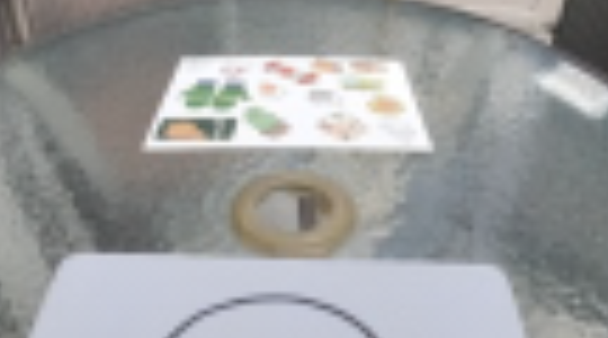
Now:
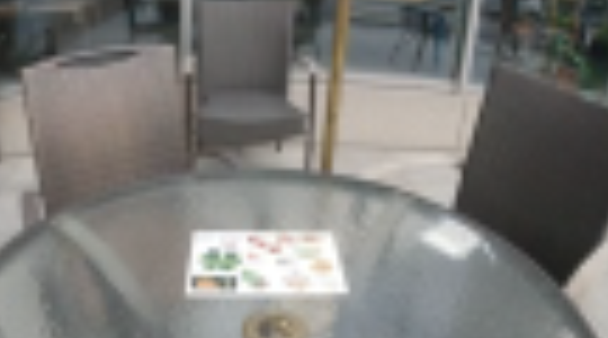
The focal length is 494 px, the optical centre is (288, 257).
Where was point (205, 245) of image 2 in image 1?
[194, 75]
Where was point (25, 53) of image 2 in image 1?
out of view
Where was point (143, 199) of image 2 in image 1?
[121, 30]
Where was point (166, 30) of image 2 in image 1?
out of view
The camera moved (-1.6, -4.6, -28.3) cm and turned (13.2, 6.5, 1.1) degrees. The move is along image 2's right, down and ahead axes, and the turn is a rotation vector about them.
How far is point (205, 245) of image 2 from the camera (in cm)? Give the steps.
Same point in image 1: (194, 75)
Lens distortion: too large to triangulate
Depth ~ 73.7 cm
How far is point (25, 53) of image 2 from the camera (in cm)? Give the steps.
Same point in image 1: out of view, so can't triangulate
Depth ~ 271.5 cm
